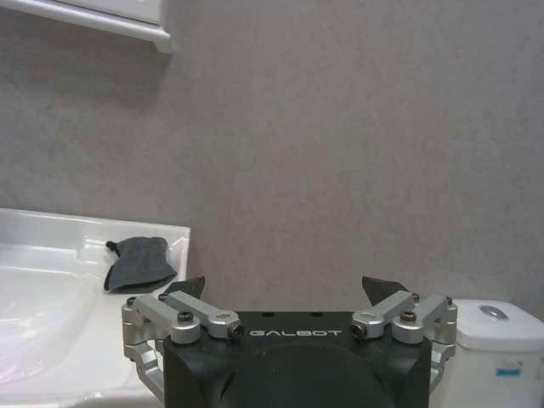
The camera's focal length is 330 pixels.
<question>How far is it from the point at <519, 27> over to the point at <183, 264>?
A) 251 mm
B) 125 mm
C) 1011 mm
D) 504 mm</question>
<answer>C</answer>
<question>How far away does the point at <519, 27> sit from the point where this was shot?
A) 5634 mm
B) 2984 mm
C) 1580 mm
D) 837 mm</question>
<answer>D</answer>
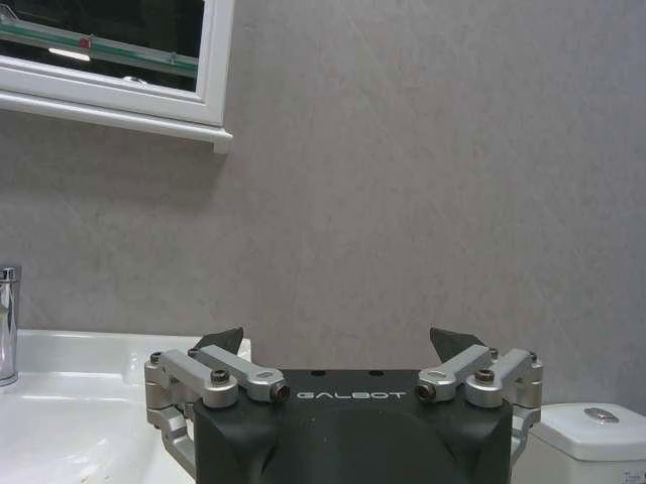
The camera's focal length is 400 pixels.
<question>How far is it from the point at <514, 300> over to the point at <500, 167>?
A) 1137 mm
B) 335 mm
C) 618 mm
D) 2094 mm</question>
<answer>B</answer>
<question>How far away does the point at <255, 269> sit from the point where this was shot?
A) 808 mm
B) 1151 mm</question>
<answer>A</answer>
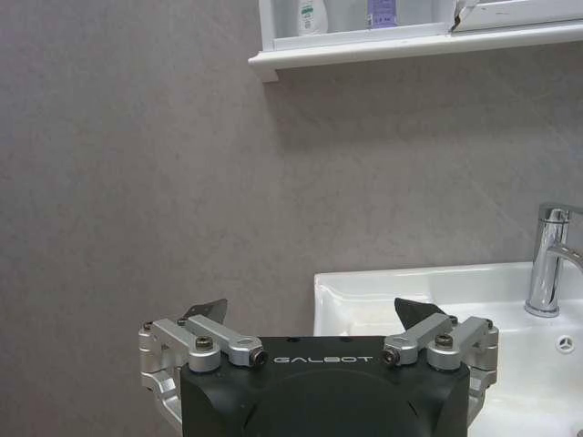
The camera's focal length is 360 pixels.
<question>How far is it from the point at <44, 272> over to the point at <92, 348>?
A) 26 mm
B) 99 mm
C) 191 mm
D) 51 mm</question>
<answer>C</answer>
<question>How far away does the point at <285, 36> sit from the point where this was shot?
A) 1213 mm
B) 594 mm
C) 290 mm</question>
<answer>B</answer>
